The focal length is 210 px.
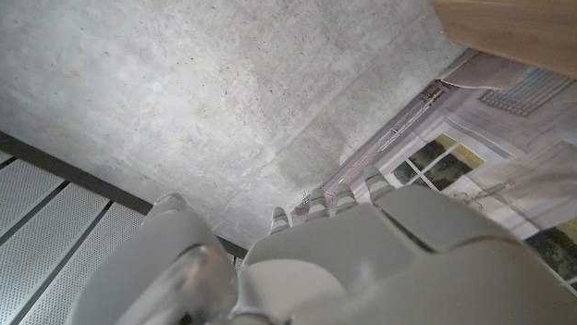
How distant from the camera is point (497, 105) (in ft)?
1.952

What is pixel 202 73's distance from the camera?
2.676 feet

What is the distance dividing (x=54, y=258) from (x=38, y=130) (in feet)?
1.740

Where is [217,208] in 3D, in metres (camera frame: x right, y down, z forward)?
(-0.435, 0.262, 1.239)

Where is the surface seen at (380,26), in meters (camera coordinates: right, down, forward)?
(0.329, -0.448, 0.765)

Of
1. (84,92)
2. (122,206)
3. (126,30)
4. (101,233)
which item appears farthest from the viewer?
(122,206)

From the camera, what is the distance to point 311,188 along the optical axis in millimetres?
1177

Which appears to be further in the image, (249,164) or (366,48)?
(249,164)

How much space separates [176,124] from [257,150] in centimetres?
38.4

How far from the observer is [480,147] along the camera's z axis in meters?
0.564

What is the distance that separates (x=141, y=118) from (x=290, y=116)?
26.05 inches

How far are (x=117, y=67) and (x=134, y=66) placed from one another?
64mm

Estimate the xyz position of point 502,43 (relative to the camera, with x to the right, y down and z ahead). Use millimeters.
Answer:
(574, -294, 581)

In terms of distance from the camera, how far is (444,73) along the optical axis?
766 millimetres

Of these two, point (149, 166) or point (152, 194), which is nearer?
point (149, 166)

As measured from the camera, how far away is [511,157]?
504mm

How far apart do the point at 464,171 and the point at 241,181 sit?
92.4 centimetres

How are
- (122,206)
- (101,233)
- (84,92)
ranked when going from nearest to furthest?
(84,92) → (101,233) → (122,206)

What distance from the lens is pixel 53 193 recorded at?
0.901 meters

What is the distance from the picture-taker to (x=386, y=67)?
2.754ft

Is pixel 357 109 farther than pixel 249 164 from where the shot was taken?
No

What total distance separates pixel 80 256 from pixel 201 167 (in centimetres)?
59.5

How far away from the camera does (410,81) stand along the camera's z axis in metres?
0.875
